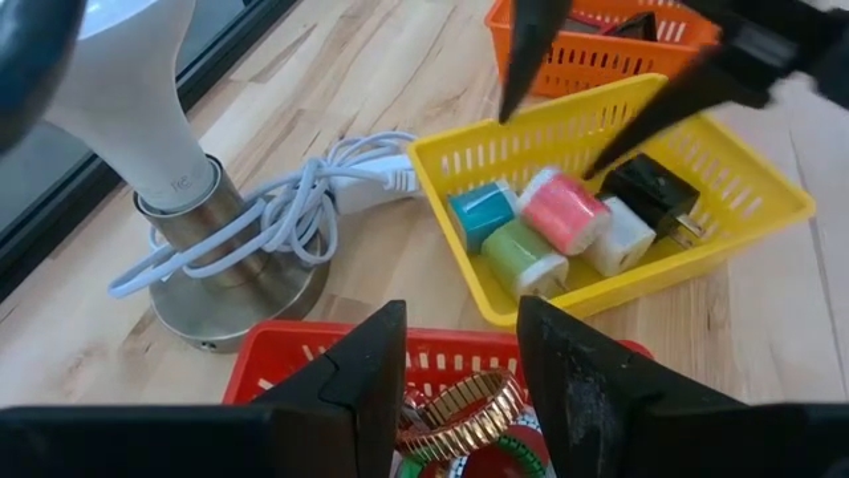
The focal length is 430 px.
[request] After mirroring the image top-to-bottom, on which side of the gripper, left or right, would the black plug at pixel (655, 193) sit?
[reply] right
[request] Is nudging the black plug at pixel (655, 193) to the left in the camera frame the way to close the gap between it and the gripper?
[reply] yes
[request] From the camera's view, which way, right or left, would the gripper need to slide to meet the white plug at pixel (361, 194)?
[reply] left
